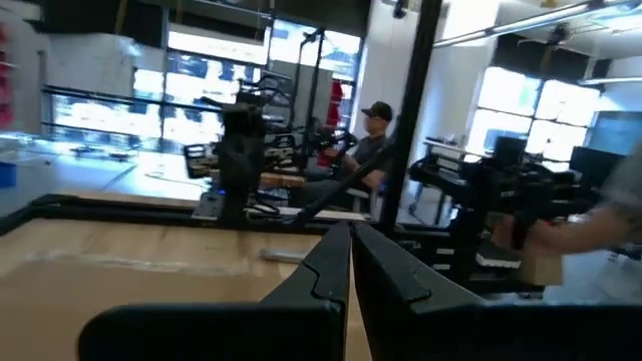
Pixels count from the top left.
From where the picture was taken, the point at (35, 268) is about 46.8 cm away.
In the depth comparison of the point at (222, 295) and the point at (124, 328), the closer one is the point at (124, 328).
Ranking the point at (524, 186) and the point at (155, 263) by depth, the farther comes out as the point at (524, 186).
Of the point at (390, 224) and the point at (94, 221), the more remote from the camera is the point at (390, 224).
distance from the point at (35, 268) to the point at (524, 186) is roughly 108.6 cm
